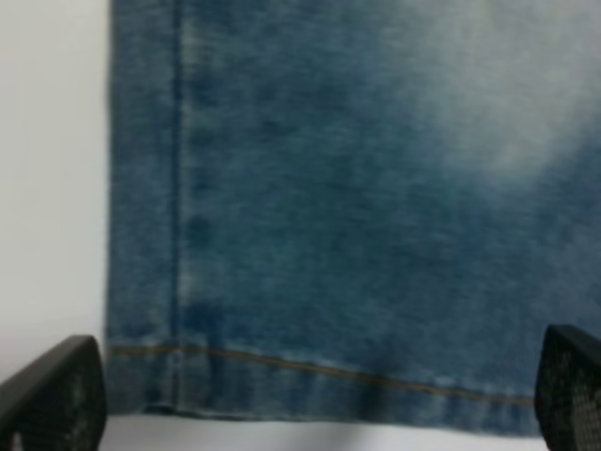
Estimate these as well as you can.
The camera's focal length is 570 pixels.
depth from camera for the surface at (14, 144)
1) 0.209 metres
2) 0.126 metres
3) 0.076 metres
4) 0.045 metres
2
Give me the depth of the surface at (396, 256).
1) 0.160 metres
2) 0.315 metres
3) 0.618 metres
1
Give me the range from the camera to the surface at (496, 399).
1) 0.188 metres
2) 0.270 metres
1
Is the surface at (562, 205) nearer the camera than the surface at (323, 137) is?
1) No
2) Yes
1
